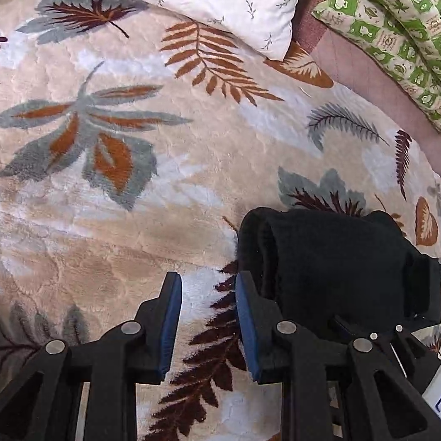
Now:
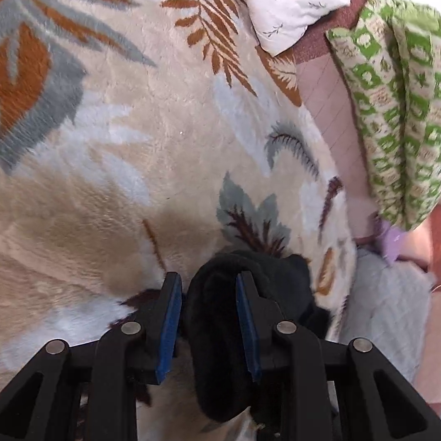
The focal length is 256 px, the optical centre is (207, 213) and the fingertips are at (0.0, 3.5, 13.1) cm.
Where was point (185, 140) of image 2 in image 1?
[234, 158]
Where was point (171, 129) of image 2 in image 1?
[221, 155]
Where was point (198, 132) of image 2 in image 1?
[243, 149]
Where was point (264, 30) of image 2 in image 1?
[261, 46]
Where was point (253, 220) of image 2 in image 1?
[319, 195]
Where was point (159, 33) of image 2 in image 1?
[184, 97]
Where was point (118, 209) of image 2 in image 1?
[202, 214]
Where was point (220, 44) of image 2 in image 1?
[233, 78]
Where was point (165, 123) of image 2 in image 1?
[215, 153]
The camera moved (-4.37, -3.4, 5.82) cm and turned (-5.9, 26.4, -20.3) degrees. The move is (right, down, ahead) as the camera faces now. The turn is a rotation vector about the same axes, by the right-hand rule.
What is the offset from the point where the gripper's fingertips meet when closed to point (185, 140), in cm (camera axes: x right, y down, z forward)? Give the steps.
In image 1: (234, 158)
Lens distortion: small
Without the rotation = (234, 158) rotated by (5.9, -26.4, 20.3) degrees = (138, 119)
Shift in x = 138 - 185 = -47 px
Pixels from centre = 138 - 207 = -69 px
Depth = (focal length · move right - pixels from centre · move ahead) / shift = (256 · (-4.37) - (-69) · 5.82) / (-47) = (-1118.72 - (-401.58)) / (-47) = -717.14 / (-47) = 15.3 cm
Right of the camera ≈ -1.4 cm
Down from the camera ≈ -4.5 cm
Offset = (right, down, depth) - fingertips = (-1.4, -4.5, 15.3) - (0.0, 3.5, 13.1) = (-1.4, -8.0, 2.2) cm
Between the fingers? no
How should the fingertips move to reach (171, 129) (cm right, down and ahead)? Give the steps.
In image 1: (221, 155)
Lens distortion: small
Without the rotation = (221, 155) rotated by (5.9, -26.4, 20.3) degrees = (126, 109)
Shift in x = 126 - 171 = -45 px
Pixels from centre = 126 - 207 = -81 px
Depth = (focal length · move right - pixels from centre · move ahead) / shift = (256 · (-4.37) - (-81) · 5.82) / (-45) = (-1118.72 - (-471.42)) / (-45) = -647.3 / (-45) = 14.4 cm
Right of the camera ≈ -2.1 cm
Down from the camera ≈ -4.9 cm
Offset = (right, down, depth) - fingertips = (-2.1, -4.9, 14.4) - (0.0, 3.5, 13.1) = (-2.1, -8.4, 1.3) cm
Between the fingers? no
